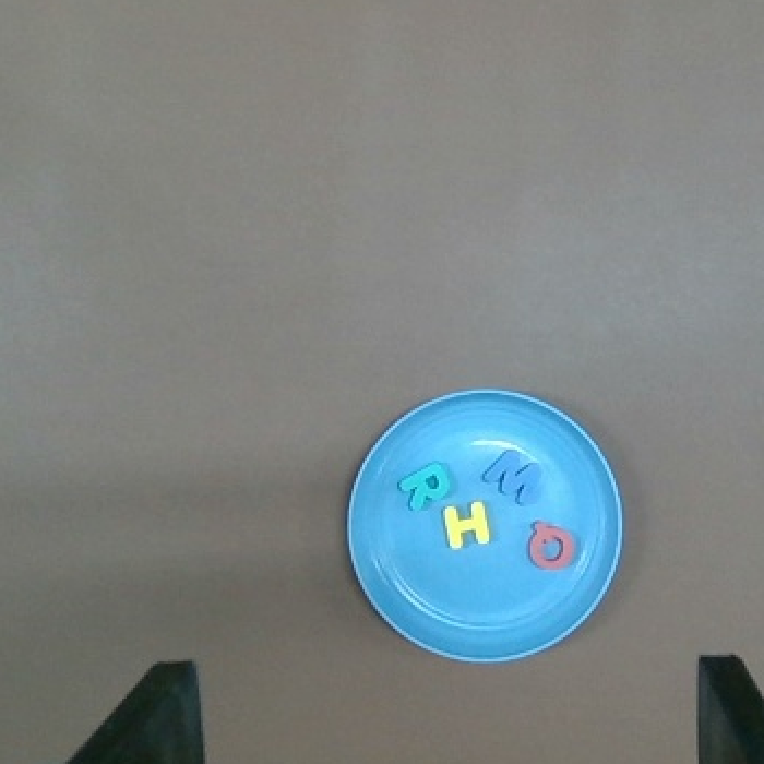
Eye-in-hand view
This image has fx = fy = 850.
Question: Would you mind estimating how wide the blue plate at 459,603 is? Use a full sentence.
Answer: The real width of the blue plate at 459,603 is roughly 20.0 centimeters.

